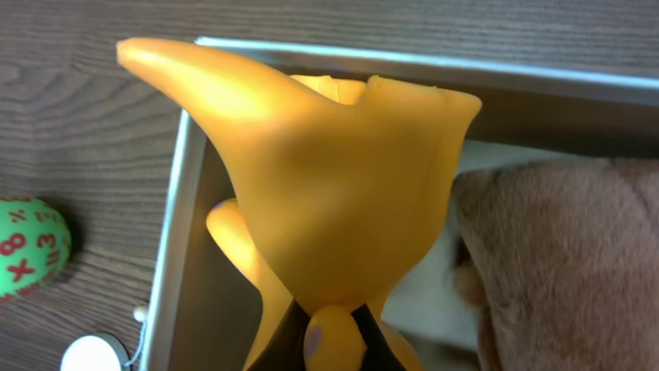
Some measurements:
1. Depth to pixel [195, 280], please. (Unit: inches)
approx. 4.7 in
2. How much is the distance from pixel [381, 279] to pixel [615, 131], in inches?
approx. 4.2 in
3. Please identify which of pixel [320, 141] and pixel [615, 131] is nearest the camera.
pixel [320, 141]
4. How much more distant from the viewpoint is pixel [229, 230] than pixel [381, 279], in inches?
approx. 0.9 in
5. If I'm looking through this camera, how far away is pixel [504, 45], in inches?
approx. 7.1 in
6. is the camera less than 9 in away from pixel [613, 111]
yep
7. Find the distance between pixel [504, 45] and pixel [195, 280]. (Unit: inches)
approx. 7.5 in
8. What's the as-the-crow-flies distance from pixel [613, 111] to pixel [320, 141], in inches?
approx. 3.6 in
